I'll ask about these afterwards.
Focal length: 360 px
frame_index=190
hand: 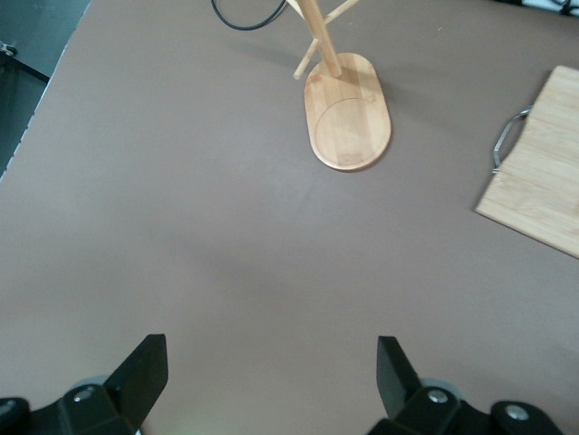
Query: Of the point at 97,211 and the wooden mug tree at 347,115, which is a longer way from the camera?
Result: the point at 97,211
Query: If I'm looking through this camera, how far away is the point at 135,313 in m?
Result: 0.71 m
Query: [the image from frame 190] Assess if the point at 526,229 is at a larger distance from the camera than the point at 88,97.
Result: no
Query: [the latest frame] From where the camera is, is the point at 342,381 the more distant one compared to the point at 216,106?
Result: no
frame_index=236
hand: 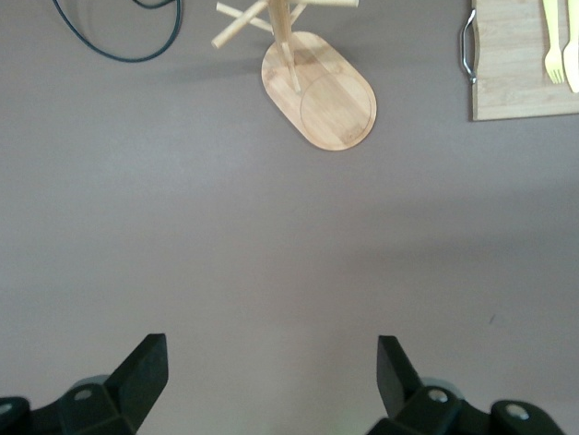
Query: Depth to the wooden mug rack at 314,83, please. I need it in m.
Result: 0.60 m
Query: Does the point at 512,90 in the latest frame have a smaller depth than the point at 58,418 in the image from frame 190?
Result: no
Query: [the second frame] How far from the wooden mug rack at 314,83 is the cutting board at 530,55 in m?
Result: 0.35 m
